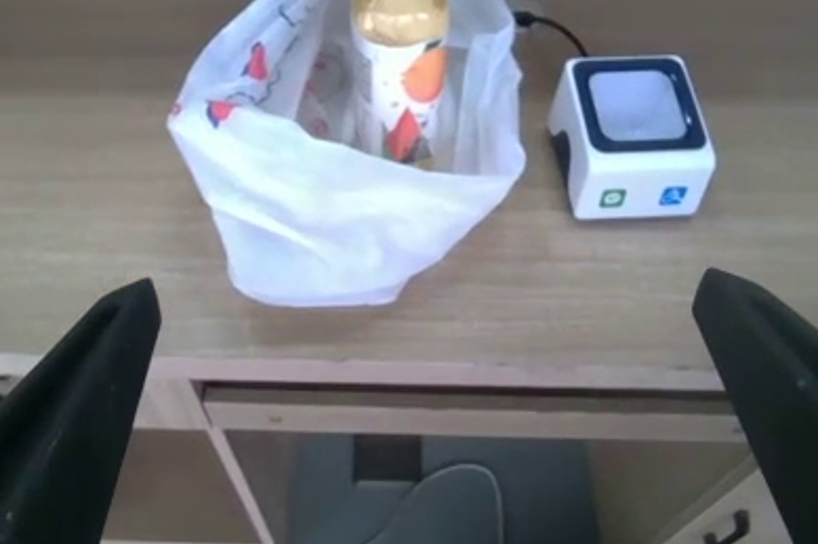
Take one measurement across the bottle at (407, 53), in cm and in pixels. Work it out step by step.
Physical size ≈ 5.9 cm
Edges: (356, 53), (444, 53)
Size in pixels = 444 - 356 = 88 px
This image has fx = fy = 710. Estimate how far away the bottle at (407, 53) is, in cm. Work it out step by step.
Distance = focal length * physical size / size in pixels = 710 * 5.9 / 88 = 47.6 cm
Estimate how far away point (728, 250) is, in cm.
51.5
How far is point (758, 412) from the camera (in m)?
0.111
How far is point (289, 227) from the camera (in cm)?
43.2
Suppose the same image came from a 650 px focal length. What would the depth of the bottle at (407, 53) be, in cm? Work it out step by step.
Distance = focal length * physical size / size in pixels = 650 * 5.9 / 88 = 43.6 cm
